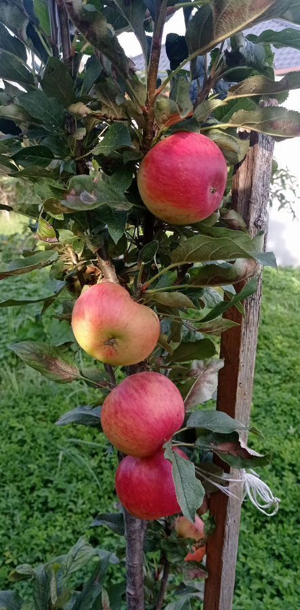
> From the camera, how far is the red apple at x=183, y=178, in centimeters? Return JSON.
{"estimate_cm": 49.5}
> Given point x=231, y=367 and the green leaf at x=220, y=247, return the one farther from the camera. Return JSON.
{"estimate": "point x=231, y=367"}
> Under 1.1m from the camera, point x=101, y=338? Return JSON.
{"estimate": true}
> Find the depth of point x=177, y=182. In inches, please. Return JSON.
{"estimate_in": 19.5}
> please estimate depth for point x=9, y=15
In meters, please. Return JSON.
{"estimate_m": 0.554}
